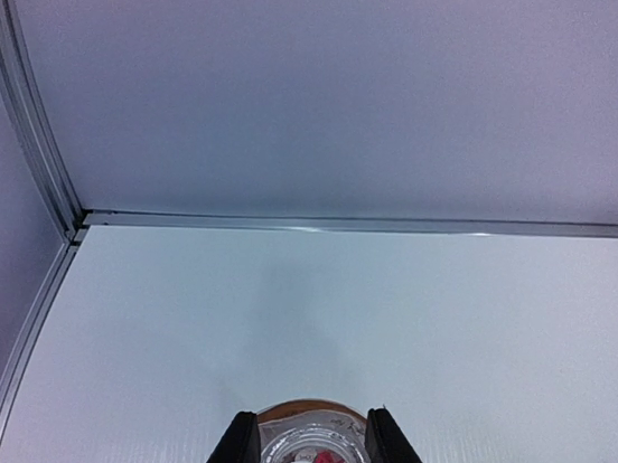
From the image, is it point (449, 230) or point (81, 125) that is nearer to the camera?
point (81, 125)

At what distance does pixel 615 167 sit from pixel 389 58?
1.121 ft

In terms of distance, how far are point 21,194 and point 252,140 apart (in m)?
0.28

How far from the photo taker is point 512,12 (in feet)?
0.91

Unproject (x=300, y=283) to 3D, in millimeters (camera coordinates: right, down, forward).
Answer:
(-8, 53, 387)

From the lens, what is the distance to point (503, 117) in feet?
1.16

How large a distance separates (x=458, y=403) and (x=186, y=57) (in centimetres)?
39.7

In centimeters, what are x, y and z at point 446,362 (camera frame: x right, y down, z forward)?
(12.5, 11.9, 31.9)

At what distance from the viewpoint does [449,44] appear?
0.998 ft

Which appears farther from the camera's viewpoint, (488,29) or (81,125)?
(81,125)

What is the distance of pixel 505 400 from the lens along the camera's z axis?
28.8 cm

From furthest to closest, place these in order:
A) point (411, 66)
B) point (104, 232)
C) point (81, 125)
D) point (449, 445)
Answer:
point (104, 232) > point (81, 125) > point (411, 66) > point (449, 445)

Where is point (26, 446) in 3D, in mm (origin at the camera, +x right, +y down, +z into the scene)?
(-249, 194, 237)

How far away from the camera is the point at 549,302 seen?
36.3 cm

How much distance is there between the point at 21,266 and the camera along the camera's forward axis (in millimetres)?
356

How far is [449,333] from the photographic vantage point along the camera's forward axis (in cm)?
34.1

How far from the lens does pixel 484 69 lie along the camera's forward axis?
0.32 meters

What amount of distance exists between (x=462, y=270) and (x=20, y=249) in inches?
19.84

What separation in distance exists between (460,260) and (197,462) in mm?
334

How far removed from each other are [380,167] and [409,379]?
0.718 feet

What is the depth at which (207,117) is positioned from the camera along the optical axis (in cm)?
36.6

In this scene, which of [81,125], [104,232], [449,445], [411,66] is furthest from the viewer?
[104,232]

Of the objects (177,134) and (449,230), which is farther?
(449,230)
